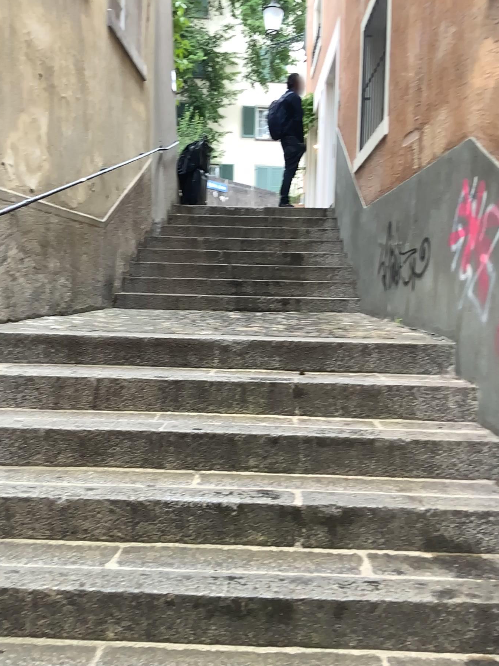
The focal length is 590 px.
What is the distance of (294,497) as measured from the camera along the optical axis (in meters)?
2.05

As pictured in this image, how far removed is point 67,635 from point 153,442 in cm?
78

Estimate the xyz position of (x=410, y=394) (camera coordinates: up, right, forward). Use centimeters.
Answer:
(-28, 73, 264)

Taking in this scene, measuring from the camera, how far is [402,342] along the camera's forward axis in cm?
296

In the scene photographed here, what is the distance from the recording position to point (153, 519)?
2031 millimetres

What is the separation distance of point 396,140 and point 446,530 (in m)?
2.91

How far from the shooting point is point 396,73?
4163mm

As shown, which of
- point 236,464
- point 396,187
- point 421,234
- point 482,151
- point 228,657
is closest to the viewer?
point 228,657

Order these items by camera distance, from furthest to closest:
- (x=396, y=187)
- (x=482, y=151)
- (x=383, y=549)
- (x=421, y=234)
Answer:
(x=396, y=187) → (x=421, y=234) → (x=482, y=151) → (x=383, y=549)

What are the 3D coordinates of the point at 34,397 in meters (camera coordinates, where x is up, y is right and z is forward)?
(-0.28, -0.94, 2.58)

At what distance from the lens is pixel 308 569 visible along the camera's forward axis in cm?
186

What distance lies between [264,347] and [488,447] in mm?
1149

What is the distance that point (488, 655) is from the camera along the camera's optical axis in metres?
1.69

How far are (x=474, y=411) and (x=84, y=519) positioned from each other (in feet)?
5.37

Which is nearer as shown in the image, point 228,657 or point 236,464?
point 228,657

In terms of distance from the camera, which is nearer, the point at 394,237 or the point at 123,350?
the point at 123,350

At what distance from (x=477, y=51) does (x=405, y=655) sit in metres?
2.45

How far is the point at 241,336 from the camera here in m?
3.16

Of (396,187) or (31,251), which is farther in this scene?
(396,187)

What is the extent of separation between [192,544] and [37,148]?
2910 mm

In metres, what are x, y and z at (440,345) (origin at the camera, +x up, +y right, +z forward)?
(-0.06, 0.96, 2.92)

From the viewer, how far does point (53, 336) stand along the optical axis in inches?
120

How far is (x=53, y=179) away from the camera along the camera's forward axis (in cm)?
413
